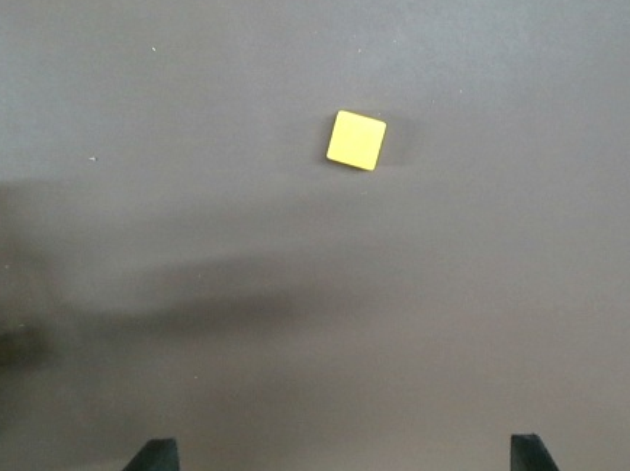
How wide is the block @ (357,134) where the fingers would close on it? Around 51 millimeters, I'd say.
